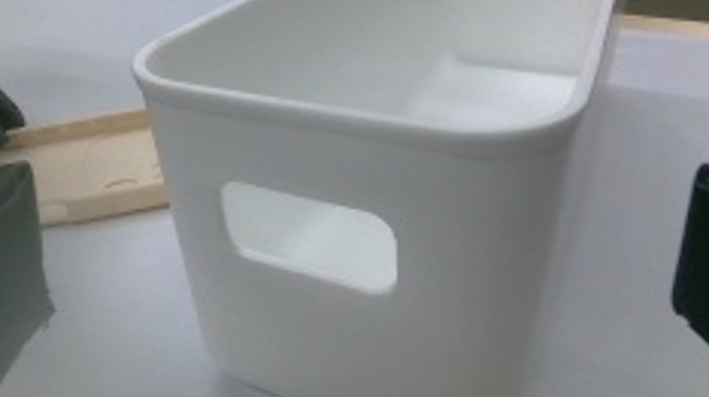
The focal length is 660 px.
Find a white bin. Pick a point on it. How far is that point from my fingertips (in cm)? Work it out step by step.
Where the fingertips would meet: at (348, 179), depth ≈ 11.2 cm
White bin: at (313, 150), depth ≈ 12.5 cm
Forward = object depth − fingertip depth = 12.5 − 11.2 = 1.3 cm
Right of the fingertips ≈ -0.6 cm
Down from the fingertips ≈ -0.5 cm
Distance = √(forward² + right² + down²) = √(1.3² + (-0.6)² + (-0.5)²) = 1.5 cm
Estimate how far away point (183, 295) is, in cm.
22.4
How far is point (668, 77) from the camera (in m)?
0.357
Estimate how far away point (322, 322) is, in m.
0.153
